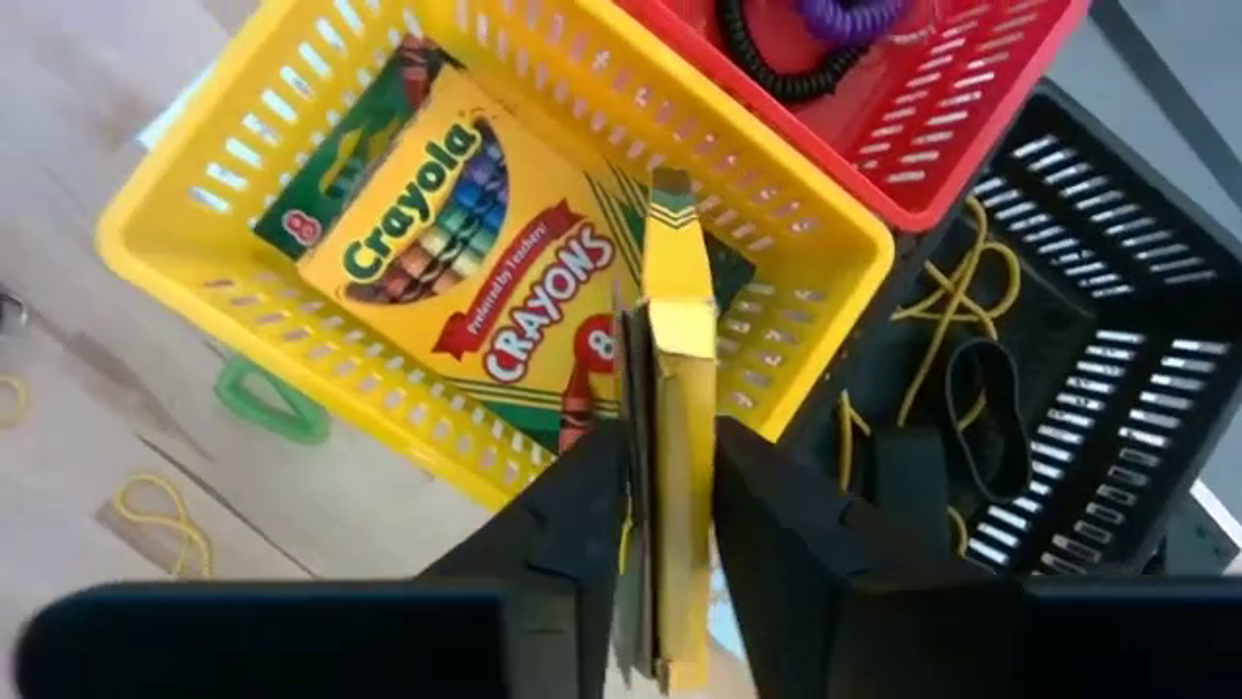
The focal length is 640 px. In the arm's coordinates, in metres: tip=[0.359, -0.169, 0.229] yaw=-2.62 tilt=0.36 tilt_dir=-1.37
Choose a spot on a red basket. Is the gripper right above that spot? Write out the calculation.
Red basket: pixel (913, 98)
Spot straight below the gripper: (679, 454)
Gap right in the picture ≈ 0.098 m
Gap up in the picture ≈ 0.098 m
Picture right, in the arm's axes = (cos(yaw), sin(yaw)) = (cos(-2.62), sin(-2.62)) = (-0.867, -0.498)
Picture up, in the arm's axes = (-sin(yaw), cos(yaw)) = (0.498, -0.867)
Move = gap right * picture right + gap up * picture up = 0.098 * (-0.867, -0.498) + 0.098 * (0.498, -0.867) = (-0.036, -0.134) m
Target = tip + move = (0.359, -0.169) + (-0.036, -0.134) = (0.323, -0.303) m
Distance to move = sqrt((-0.036)^2 + (-0.134)^2) = 0.139 m
Lined up (within 0.02 m)? 0.139 >= 0.02, so no
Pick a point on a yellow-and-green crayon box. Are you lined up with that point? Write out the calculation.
Yellow-and-green crayon box: pixel (674, 369)
Spot straight below the gripper: (679, 454)
Gap right in the picture ≈ -0.005 m
Gap up in the picture ≈ 0.016 m
Picture right, in the arm's axes = (cos(yaw), sin(yaw)) = (cos(-2.62), sin(-2.62)) = (-0.867, -0.498)
Picture up, in the arm's axes = (-sin(yaw), cos(yaw)) = (0.498, -0.867)
Move = gap right * picture right + gap up * picture up = -0.005 * (-0.867, -0.498) + 0.016 * (0.498, -0.867) = (0.012, -0.011) m
Target = tip + move = (0.359, -0.169) + (0.012, -0.011) = (0.371, -0.180) m
Distance to move = sqrt(0.012^2 + (-0.011)^2) = 0.016 m
Lined up (within 0.02 m)? 0.016 < 0.02, so yes
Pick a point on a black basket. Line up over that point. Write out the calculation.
Black basket: pixel (1087, 391)
Spot straight below the gripper: (679, 454)
Gap right in the picture ≈ 0.168 m
Gap up in the picture ≈ 0.000 m
Picture right, in the arm's axes = (cos(yaw), sin(yaw)) = (cos(-2.62), sin(-2.62)) = (-0.867, -0.498)
Picture up, in the arm's axes = (-sin(yaw), cos(yaw)) = (0.498, -0.867)
Move = gap right * picture right + gap up * picture up = 0.168 * (-0.867, -0.498) + 0.000 * (0.498, -0.867) = (-0.146, -0.084) m
Target = tip + move = (0.359, -0.169) + (-0.146, -0.084) = (0.213, -0.253) m
Distance to move = sqrt((-0.146)^2 + (-0.084)^2) = 0.168 m
Lined up before moving (within 0.02 m)? 0.168 >= 0.02, so no
